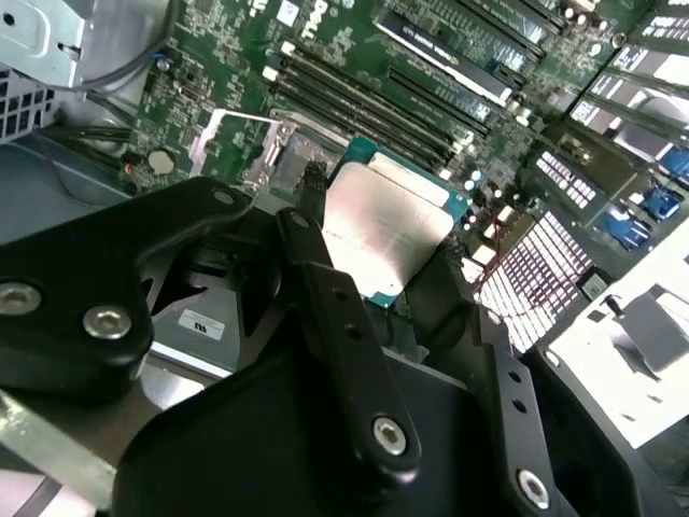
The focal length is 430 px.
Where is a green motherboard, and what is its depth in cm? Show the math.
Position in the image: (262, 85)
Edges: (143, 98), (576, 98)
Span in the image = 576 − 143 = 433 px
Actual span ≈ 32.6 cm
Distance from the camera = focal length × actual span / span in the image = 430 × 32.6 / 433 = 32.4 cm
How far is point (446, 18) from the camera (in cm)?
29.1
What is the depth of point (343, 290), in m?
0.089
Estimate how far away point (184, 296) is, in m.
0.100
